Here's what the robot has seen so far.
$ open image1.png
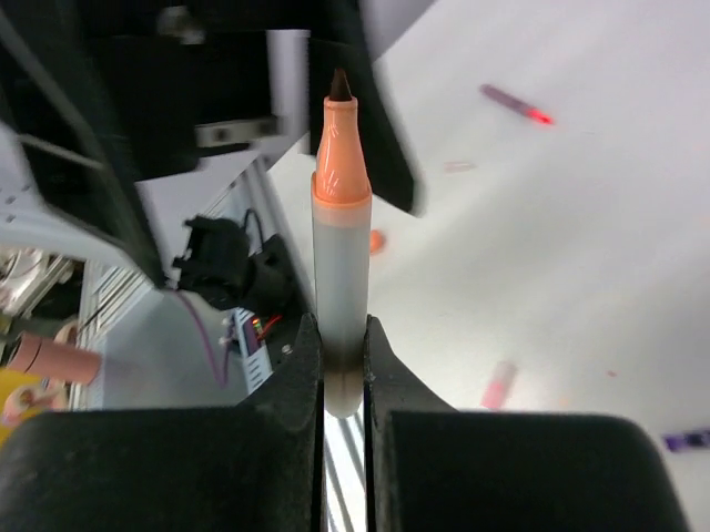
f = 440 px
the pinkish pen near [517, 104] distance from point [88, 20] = 16.1 inches
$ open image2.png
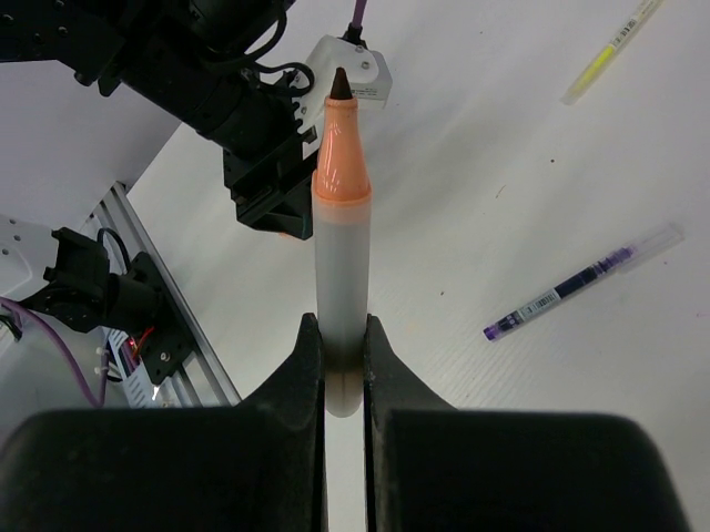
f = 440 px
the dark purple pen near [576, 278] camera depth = 11.7 inches
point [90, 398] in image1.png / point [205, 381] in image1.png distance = 13.6 inches
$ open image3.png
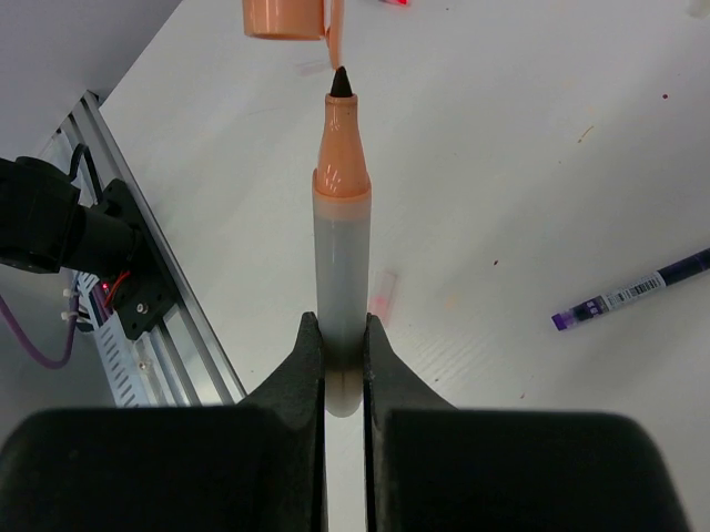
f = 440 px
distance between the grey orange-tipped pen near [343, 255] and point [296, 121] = 12.6 inches
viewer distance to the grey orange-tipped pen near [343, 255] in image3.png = 4.2 inches
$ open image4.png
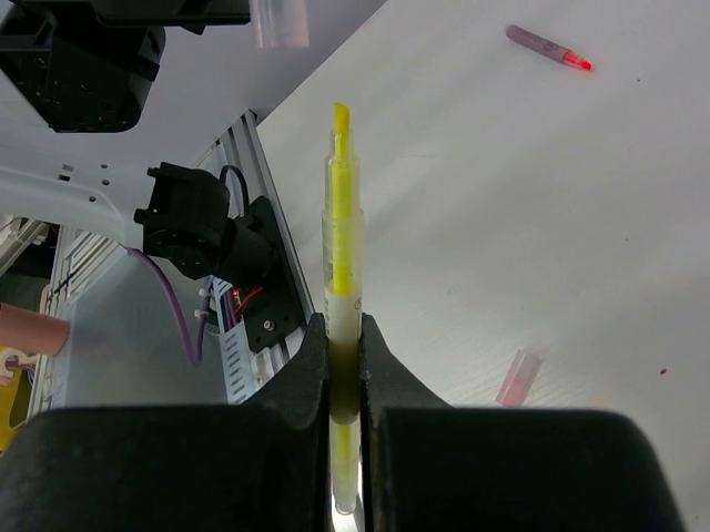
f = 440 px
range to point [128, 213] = 14.4 inches
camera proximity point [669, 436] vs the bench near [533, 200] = Point [669, 436]
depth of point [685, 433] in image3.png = 8.3 inches
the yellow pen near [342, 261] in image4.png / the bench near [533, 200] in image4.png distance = 10.9 inches
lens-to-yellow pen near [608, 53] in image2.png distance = 13.7 inches
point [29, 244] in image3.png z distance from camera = 13.4 inches
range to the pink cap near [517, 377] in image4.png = 11.4 inches
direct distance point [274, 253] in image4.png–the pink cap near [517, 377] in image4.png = 11.2 inches
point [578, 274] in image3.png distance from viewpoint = 9.9 inches
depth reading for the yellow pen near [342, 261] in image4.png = 4.1 inches
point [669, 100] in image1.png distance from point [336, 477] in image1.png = 17.3 inches
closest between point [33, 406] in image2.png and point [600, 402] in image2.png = Point [600, 402] in image2.png
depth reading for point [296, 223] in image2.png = 15.2 inches
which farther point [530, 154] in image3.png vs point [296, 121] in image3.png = Point [296, 121] in image3.png
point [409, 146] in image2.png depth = 16.7 inches
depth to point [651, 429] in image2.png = 10.0 inches
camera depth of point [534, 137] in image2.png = 14.1 inches
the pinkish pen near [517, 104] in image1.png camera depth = 17.6 inches
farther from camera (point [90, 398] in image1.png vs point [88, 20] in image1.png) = Point [90, 398] in image1.png
